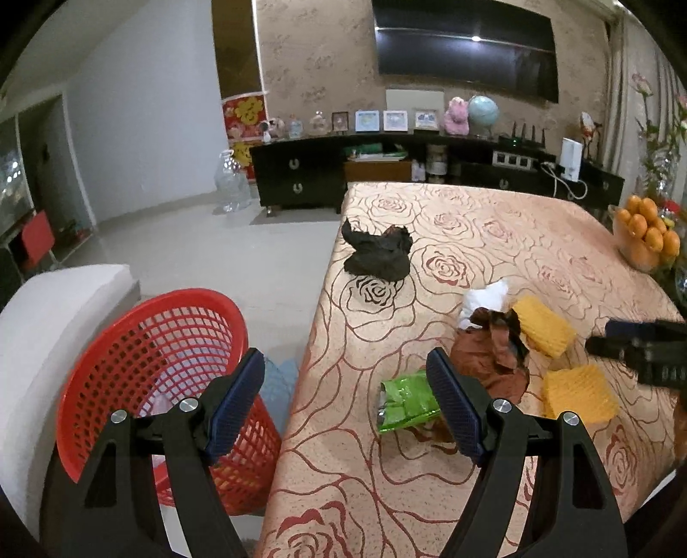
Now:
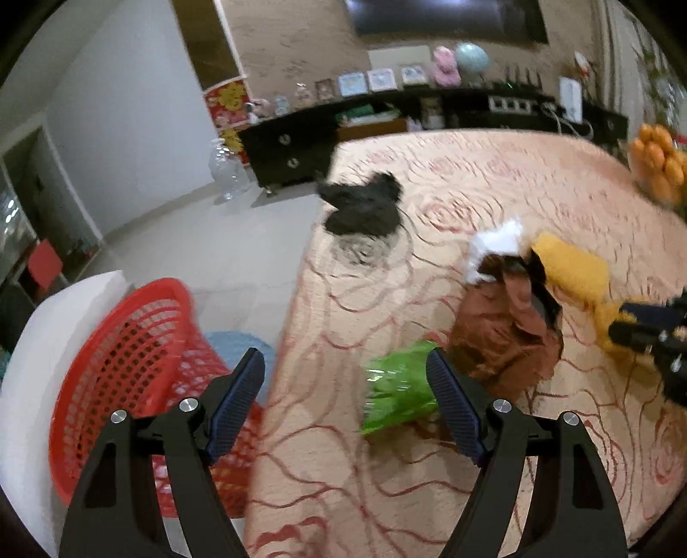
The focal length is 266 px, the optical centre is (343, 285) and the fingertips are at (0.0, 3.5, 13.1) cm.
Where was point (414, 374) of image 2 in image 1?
[418, 392]
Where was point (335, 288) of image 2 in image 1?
[351, 320]
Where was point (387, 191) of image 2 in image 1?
[401, 243]
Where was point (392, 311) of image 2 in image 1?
[398, 344]
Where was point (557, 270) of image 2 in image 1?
[530, 325]
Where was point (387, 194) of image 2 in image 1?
[401, 246]
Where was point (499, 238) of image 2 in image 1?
[488, 295]
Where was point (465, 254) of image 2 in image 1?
[459, 305]
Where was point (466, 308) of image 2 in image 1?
[459, 347]
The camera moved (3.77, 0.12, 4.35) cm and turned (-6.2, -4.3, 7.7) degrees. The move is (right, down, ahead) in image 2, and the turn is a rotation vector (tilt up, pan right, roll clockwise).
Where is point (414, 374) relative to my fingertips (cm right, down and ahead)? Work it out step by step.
Same point in image 1: (418, 392)
Lens distortion: too large to triangulate
Depth: about 13.1 cm
Right of the camera: about 3.7 cm
Down from the camera: about 4.7 cm
From the fingertips = (right, down, depth) - fingertips = (3.7, 4.7, 13.1) - (0.0, 3.5, 13.1) = (3.7, 1.2, 0.0) cm
Between the fingers? maybe
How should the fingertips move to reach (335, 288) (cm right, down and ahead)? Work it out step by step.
Same point in image 1: (351, 320)
Lens distortion: small
Corrected for the turn = (351, 320) rotated by (6.2, 4.3, -7.7) degrees = (374, 288)
Disparity in x = 374 - 335 = 39 px
Pixels from centre = 374 - 343 = 31 px
Depth = (focal length * move right - pixels from centre * move ahead) / disparity = (266 * 3.77 - 31 * 4.35) / 39 = (1002.82 - 134.85) / 39 = 867.97 / 39 = 22.3 cm
Right of the camera = (x - centre x) * depth / focal length = (335 - 343) * 22.3 / 266 = -0.7 cm
Down from the camera = (y - centre y) * depth / focal length = (288 - 285) * 22.3 / 266 = 0.3 cm
From the fingertips = (right, down, depth) - fingertips = (-0.7, 0.3, 22.3) - (0.0, 3.5, 13.1) = (-0.7, -3.2, 9.2) cm
Between the fingers? no
